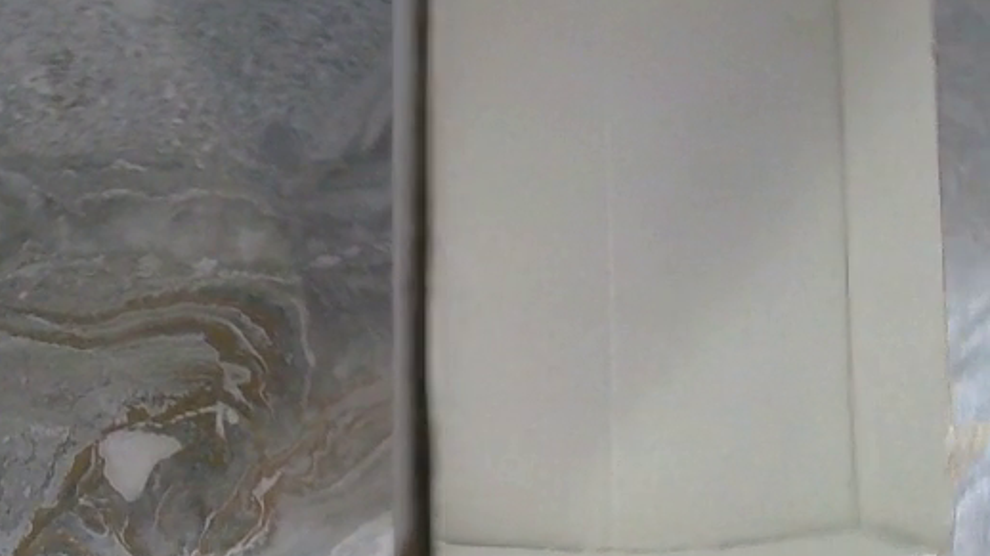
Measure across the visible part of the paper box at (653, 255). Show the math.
Real span ≈ 15.3 cm
Opposite edges: (433, 259), (943, 251)
Span in the image = √((943 − 433)² + (259 − 251)²) = 510 px
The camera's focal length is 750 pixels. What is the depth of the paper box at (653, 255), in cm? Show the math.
Depth = focal length × real span ÷ span in the image = 750 × 15.3 ÷ 510 = 22.5 cm
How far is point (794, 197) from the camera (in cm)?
23.5
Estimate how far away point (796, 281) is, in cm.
23.5
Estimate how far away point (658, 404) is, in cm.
22.6
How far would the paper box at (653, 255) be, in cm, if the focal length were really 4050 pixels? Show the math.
Depth = focal length × real span ÷ span in the image = 4050 × 15.3 ÷ 510 = 121.5 cm
